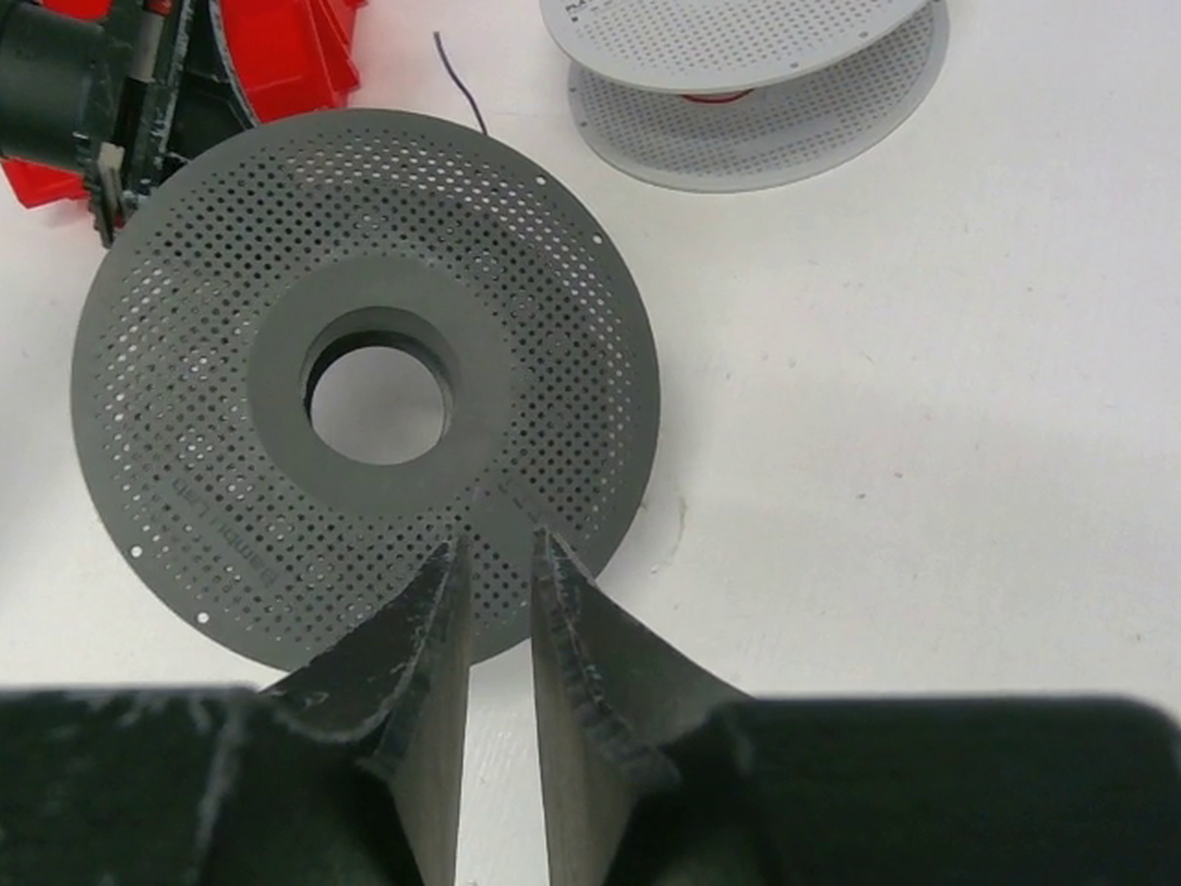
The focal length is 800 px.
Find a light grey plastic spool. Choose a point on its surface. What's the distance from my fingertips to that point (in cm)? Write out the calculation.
Where the fingertips would meet: pixel (499, 545), depth ≈ 14.9 cm
Light grey plastic spool: pixel (768, 139), depth ≈ 39.8 cm
Forward = object depth − fingertip depth = 39.8 − 14.9 = 24.9 cm
Right of the fingertips ≈ 13.3 cm
Down from the fingertips ≈ -17.4 cm
Total distance = √(forward² + right² + down²) = √(24.9² + 13.3² + (-17.4)²) = 33.2 cm
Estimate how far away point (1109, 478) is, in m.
0.290
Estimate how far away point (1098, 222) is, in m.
0.333
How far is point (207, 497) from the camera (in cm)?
25.1
